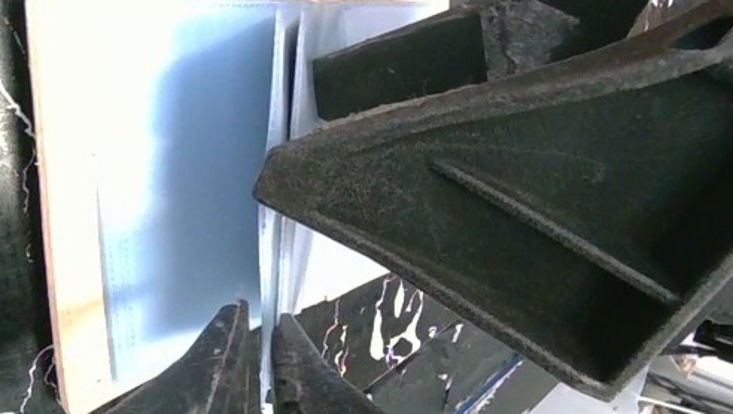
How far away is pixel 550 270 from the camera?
0.133 metres

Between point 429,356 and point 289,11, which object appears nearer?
point 289,11

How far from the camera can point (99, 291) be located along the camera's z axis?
0.506ft

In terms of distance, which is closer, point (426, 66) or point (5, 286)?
point (5, 286)

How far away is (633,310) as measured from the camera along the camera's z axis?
0.419 ft

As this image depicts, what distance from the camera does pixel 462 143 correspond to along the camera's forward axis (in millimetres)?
124

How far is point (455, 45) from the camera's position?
0.185m

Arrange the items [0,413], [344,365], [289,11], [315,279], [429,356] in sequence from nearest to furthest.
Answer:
[0,413]
[289,11]
[315,279]
[344,365]
[429,356]

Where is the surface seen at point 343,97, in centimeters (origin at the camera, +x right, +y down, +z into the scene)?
(-0.7, -3.2, 19.1)

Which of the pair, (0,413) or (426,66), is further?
(426,66)

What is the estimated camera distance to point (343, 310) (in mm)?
251

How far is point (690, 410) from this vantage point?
76.9 centimetres

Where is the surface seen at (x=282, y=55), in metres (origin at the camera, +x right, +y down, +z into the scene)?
(-0.024, -0.042, 0.180)

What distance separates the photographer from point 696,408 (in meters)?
0.787

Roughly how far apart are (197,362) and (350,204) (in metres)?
0.046

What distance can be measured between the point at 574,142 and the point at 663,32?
0.072 ft

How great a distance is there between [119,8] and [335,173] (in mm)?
64

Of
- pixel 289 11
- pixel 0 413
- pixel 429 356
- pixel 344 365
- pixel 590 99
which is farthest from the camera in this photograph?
pixel 429 356

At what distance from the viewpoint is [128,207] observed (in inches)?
6.14

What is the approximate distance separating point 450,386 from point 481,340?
3.4 centimetres

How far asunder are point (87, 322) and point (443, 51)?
12.0cm

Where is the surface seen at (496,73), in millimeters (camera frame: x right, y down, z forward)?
(35, -37, 189)

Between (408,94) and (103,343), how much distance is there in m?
0.110
